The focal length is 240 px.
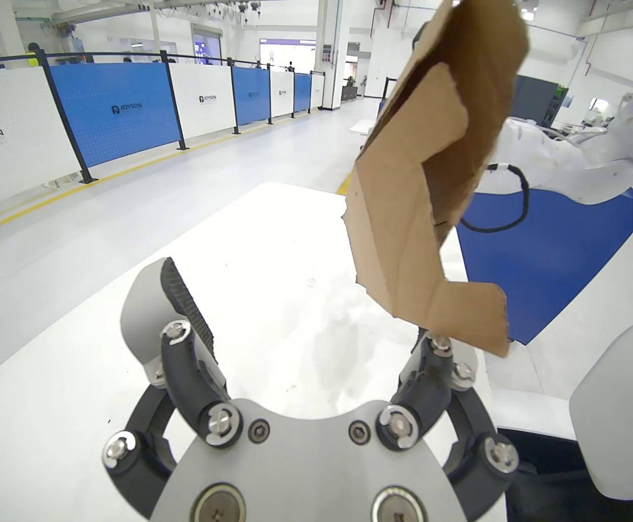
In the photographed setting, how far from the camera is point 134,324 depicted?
0.249ft

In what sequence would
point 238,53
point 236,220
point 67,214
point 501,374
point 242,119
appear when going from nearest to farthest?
point 236,220 → point 501,374 → point 67,214 → point 242,119 → point 238,53

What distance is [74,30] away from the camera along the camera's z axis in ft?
10.793

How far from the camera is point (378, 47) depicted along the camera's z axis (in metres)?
5.654

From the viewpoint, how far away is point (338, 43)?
5.171m

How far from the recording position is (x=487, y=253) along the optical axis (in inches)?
39.64

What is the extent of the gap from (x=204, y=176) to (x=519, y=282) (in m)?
2.899

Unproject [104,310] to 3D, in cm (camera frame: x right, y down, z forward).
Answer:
(-31.3, 6.5, 34.8)

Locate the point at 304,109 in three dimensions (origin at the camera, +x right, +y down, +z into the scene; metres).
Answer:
(-0.080, -3.901, 5.720)

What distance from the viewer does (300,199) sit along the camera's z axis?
0.691 metres

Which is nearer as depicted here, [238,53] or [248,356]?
[248,356]

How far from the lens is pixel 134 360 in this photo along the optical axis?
29.2 centimetres

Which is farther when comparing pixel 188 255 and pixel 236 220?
pixel 236 220

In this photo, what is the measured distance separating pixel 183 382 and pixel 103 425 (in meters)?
0.278

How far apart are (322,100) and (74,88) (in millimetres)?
5580

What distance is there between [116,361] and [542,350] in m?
1.792

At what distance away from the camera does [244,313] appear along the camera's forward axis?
364mm
